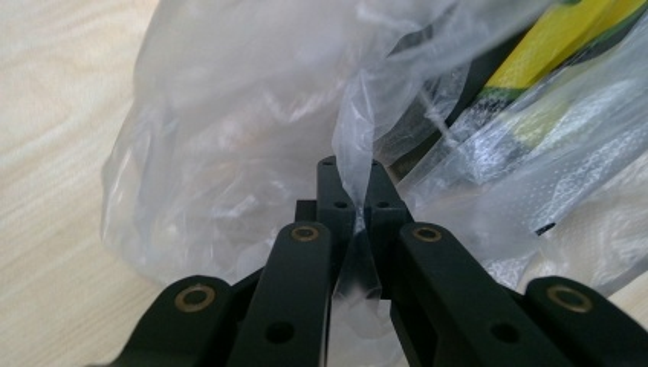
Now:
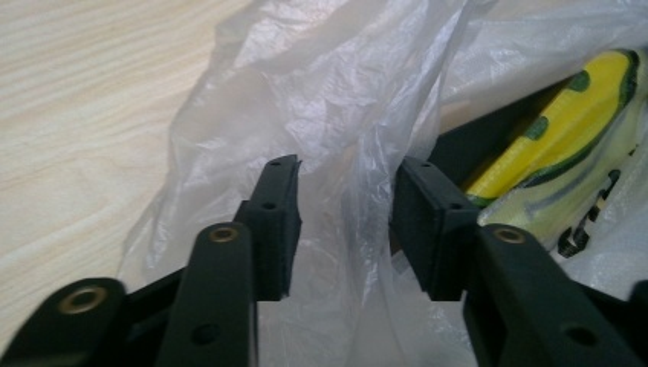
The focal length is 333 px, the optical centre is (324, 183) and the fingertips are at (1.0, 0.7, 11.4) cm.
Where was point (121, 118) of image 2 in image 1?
[71, 6]
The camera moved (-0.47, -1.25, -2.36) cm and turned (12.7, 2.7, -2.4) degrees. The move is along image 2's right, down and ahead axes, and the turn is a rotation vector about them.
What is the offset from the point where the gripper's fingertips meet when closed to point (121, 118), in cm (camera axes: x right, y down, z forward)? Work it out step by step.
Same point in image 1: (71, 6)
Lens distortion: small
With the camera's turn undone = (71, 6) rotated by (-12.7, -2.7, 2.4) degrees = (76, 78)
Shift in x = 76 − 121 = -45 px
Pixels from centre = 76 − 324 = -248 px
Depth = (focal length × move right − pixels from centre × move ahead) / shift = (333 × (-0.47) − (-248) × (-2.36)) / (-45) = (-156.51 − 585.28) / (-45) = -741.79 / (-45) = 16.5 cm
Right of the camera = (x − centre x) × depth / focal length = (121 − 324) × 16.5 / 333 = -10.1 cm
Down from the camera = (y − centre y) × depth / focal length = (118 − 183) × 16.5 / 333 = -3.2 cm
Offset = (right, down, depth) − fingertips = (-10.1, -3.2, 16.5) − (1.0, 0.7, 11.4) = (-11.1, -3.9, 5.1) cm
Would the fingertips close on that exact spot? no
